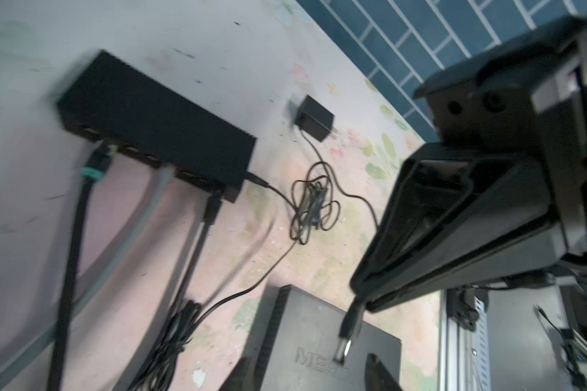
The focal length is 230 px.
Operator: How about the small black adapter at (314, 120), does it exceed 100 millimeters across? Return a boolean.
Robot: False
Operator: What's the camera's distance to the small black adapter at (314, 120) in mm?
Robot: Looks like 315 millimeters.
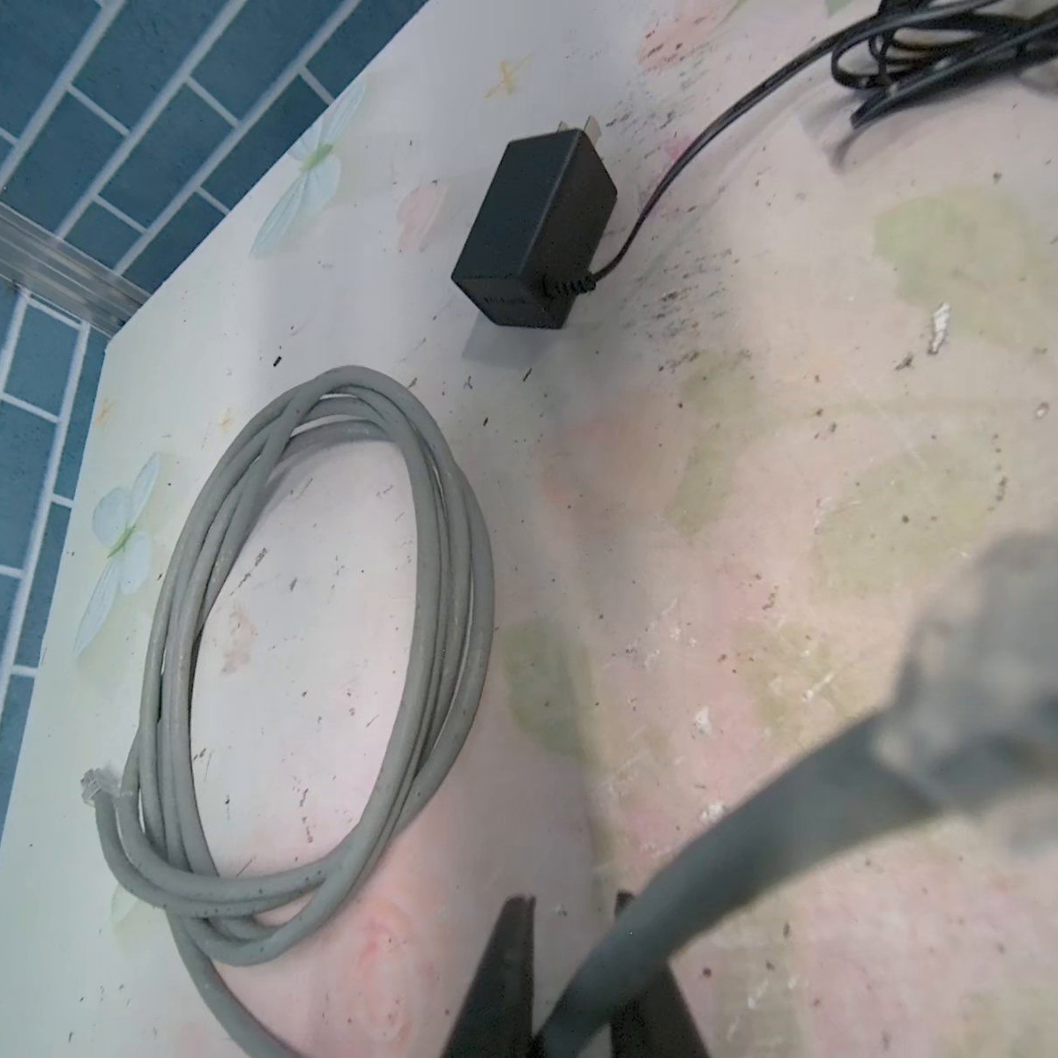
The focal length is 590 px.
Operator: How about the black plug at (546, 211), does it exceed 20 millimeters across? Return a boolean.
Robot: True
Operator: What's the camera's distance to the black plug at (546, 211) in mm?
Robot: Looks like 185 millimeters.
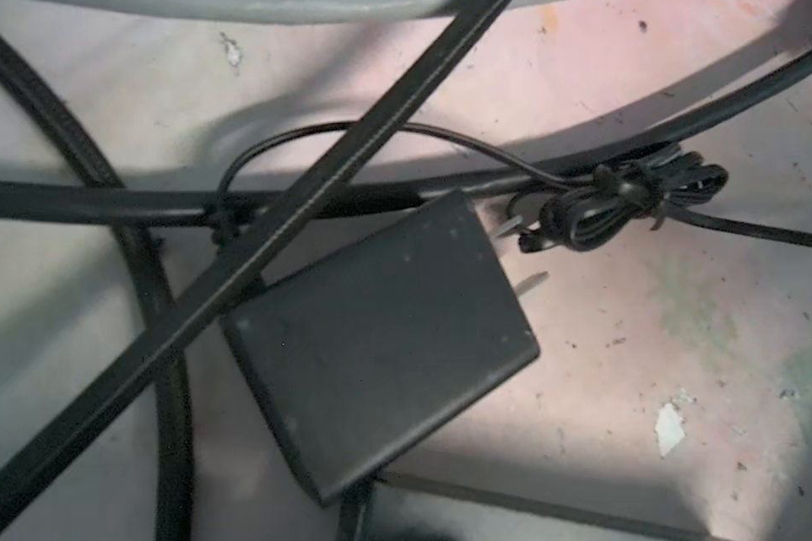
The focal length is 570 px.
Operator: How about the black power adapter at (369, 345), does it exceed 80 millimeters across? Return a boolean.
Robot: False
Operator: What's the camera's distance to the black power adapter at (369, 345) in mm?
Robot: Looks like 100 millimeters.
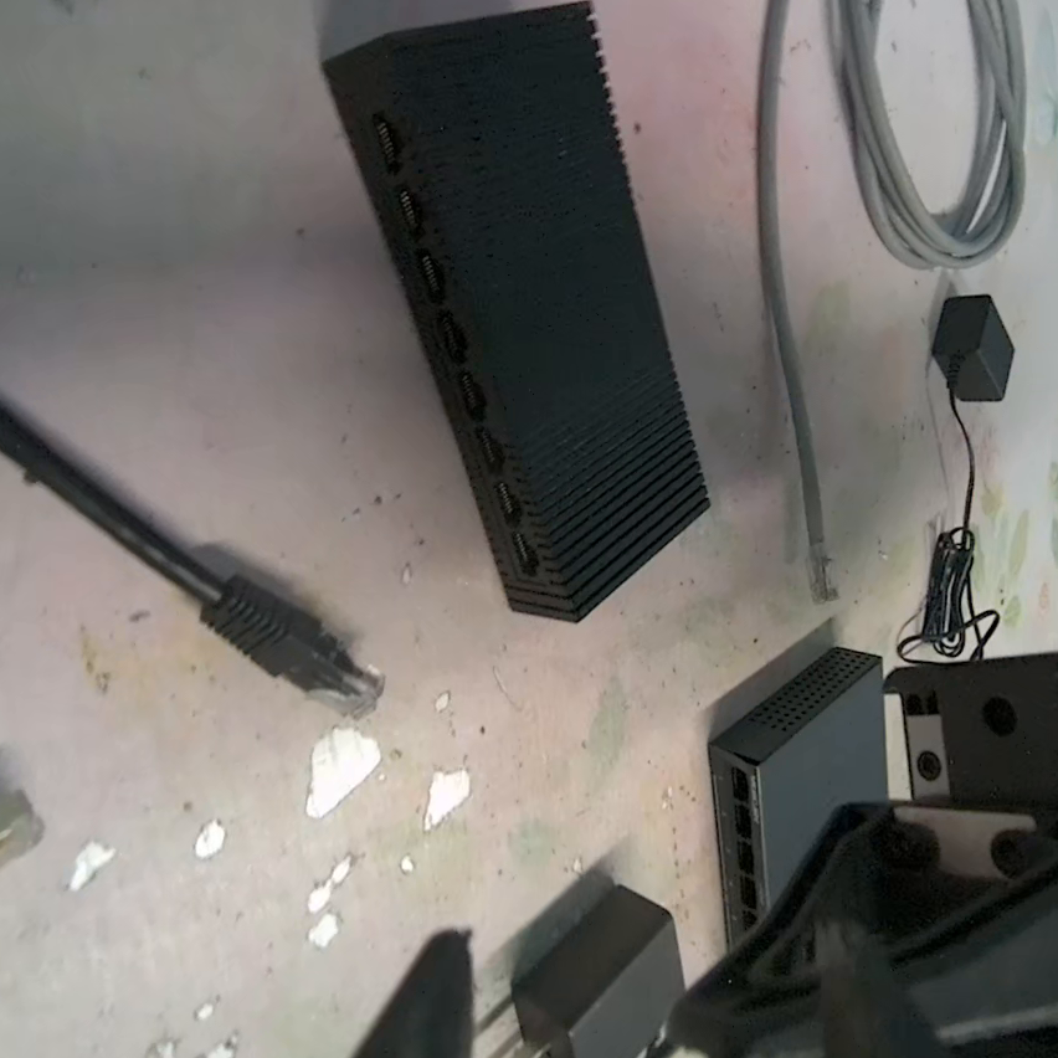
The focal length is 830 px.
Operator: How about the black ribbed box at (477, 109), does it exceed 43 millimeters across? Return a boolean.
Robot: True
Operator: What's the camera's distance to the black ribbed box at (477, 109) in mm?
Robot: Looks like 193 millimeters.
